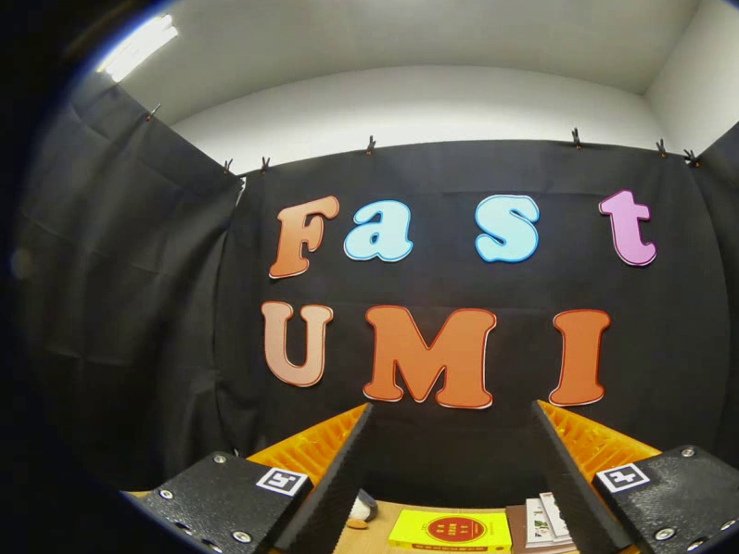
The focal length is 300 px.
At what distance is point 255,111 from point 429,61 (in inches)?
58.69

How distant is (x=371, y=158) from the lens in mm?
1065

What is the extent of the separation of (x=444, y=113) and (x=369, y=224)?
122.2cm

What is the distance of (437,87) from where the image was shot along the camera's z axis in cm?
167.8

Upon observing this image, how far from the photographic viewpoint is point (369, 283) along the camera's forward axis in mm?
897

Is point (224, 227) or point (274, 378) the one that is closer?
point (274, 378)

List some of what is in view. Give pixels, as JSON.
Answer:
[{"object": "yellow box", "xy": [450, 530]}]

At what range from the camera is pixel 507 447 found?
602mm

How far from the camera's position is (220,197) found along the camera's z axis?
1.227 metres

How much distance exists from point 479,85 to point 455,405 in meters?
2.162

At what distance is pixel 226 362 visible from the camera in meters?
1.036

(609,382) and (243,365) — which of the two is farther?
(243,365)

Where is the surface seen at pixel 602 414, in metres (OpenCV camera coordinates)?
(0.559, 0.415, 0.527)

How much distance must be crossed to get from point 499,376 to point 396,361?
0.276 m

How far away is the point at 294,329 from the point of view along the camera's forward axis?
3.173 feet

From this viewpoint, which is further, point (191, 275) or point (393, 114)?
point (393, 114)

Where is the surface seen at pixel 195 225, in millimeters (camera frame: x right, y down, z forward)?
(-754, -239, 1116)

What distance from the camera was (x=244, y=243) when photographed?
3.877 feet
